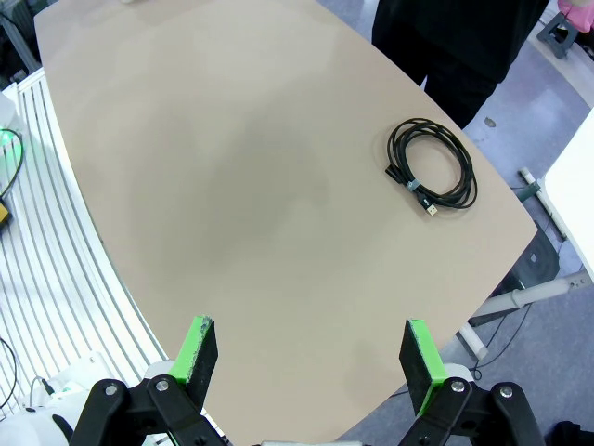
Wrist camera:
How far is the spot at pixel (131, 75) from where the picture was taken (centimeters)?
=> 51.6 cm.
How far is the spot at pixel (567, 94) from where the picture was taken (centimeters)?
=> 202.7 cm.
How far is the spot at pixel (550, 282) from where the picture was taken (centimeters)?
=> 75.1 cm.
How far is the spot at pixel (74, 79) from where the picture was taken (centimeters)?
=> 50.6 cm.
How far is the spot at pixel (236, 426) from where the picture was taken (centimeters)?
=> 36.3 cm.
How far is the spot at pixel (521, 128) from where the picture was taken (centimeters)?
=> 177.7 cm.
